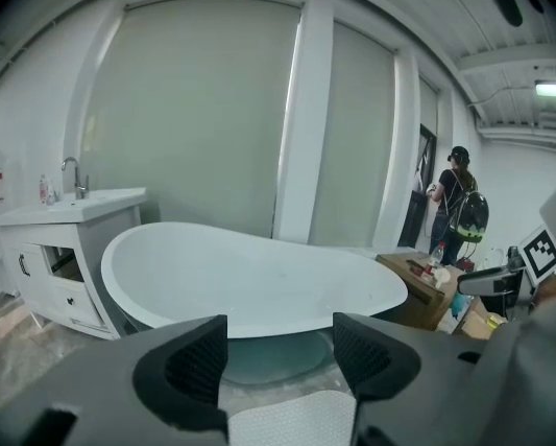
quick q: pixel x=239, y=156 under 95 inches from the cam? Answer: Yes
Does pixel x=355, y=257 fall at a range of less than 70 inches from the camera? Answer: Yes
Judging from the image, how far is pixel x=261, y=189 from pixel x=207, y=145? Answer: 18.0 inches
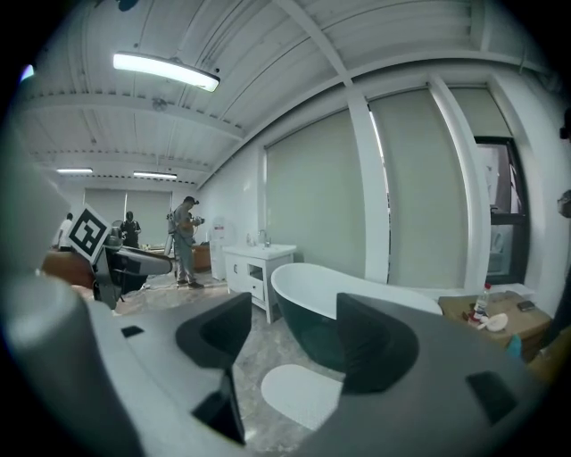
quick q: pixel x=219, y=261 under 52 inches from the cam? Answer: No
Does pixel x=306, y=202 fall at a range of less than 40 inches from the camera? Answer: No
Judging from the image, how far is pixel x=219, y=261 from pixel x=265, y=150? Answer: 95.4 inches
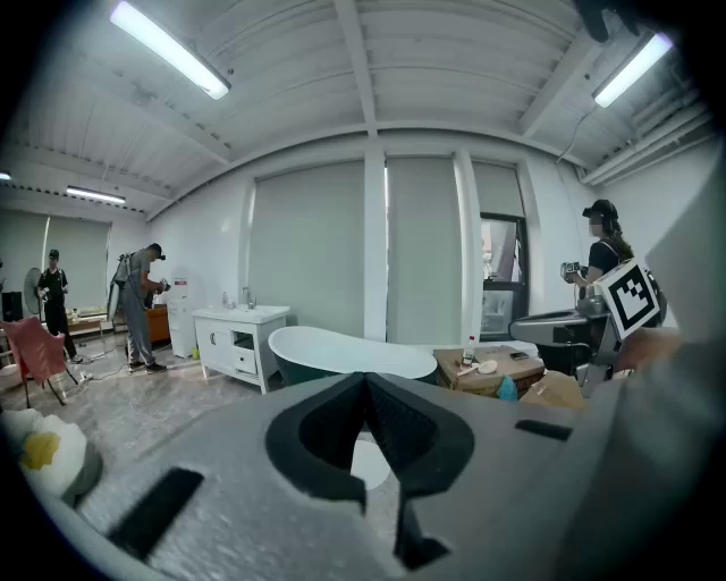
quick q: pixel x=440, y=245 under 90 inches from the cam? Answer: Yes
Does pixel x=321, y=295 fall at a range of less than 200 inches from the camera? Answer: Yes
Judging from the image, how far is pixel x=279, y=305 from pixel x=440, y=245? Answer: 77.4 inches
